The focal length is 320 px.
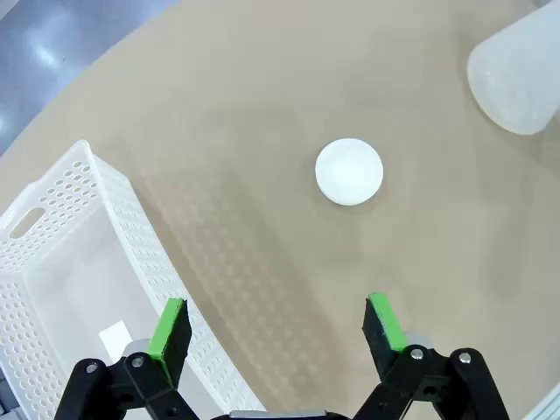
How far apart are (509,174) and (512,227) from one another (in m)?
0.05

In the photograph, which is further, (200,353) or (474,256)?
(474,256)

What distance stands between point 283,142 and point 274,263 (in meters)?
0.10

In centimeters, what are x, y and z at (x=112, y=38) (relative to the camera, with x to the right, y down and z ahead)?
(-92.5, -98.8, 139.3)

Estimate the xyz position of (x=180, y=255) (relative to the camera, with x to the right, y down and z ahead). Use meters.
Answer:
(-0.084, 0.033, 0.262)

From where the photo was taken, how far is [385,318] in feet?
0.37

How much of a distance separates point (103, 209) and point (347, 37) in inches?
11.50

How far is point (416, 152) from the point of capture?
0.831 ft

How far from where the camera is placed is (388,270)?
24.4cm

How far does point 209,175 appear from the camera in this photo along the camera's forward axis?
26.8cm

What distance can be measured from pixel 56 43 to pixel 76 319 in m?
2.10

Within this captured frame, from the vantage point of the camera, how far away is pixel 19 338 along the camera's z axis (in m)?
0.23

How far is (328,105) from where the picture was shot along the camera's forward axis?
0.27 meters

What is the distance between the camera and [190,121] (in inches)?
10.88

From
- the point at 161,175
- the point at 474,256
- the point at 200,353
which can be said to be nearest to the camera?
the point at 200,353

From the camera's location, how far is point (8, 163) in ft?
0.99

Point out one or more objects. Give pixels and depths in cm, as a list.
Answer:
- flask (518, 75): 18.8 cm
- cap (348, 171): 24.9 cm
